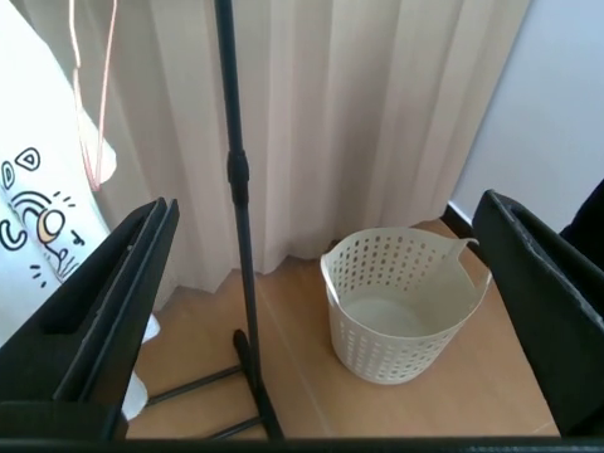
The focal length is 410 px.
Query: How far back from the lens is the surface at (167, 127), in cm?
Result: 93.3 cm
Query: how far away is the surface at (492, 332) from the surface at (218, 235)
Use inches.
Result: 37.5 in
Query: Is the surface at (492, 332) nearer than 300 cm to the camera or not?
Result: Yes
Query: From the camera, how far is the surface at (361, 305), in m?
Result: 1.392 m
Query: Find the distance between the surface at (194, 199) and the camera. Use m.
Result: 1.096 m
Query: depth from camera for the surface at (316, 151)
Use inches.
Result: 46.7 in
